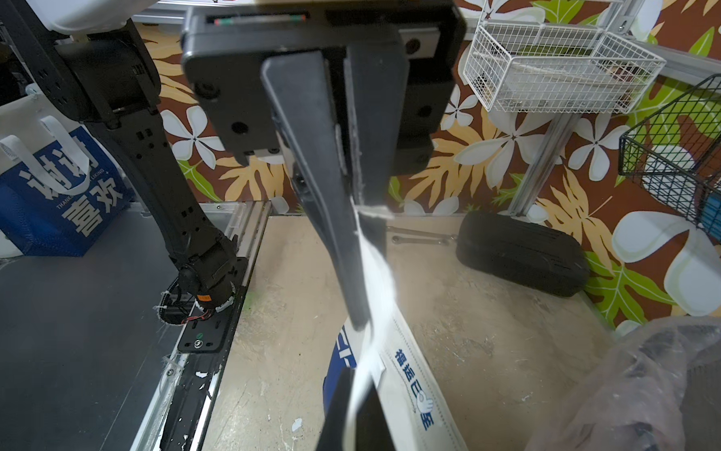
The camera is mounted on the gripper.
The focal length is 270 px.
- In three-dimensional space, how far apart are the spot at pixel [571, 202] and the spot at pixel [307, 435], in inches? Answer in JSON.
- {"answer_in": 28.6}
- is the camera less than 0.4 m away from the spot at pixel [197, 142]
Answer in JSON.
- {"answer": false}
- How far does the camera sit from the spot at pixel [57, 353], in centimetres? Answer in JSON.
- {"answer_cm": 43.5}
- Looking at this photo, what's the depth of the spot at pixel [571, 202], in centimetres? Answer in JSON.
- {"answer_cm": 66.8}
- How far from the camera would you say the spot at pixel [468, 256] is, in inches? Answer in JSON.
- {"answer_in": 23.9}
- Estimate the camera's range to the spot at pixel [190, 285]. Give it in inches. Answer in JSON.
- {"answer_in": 17.2}
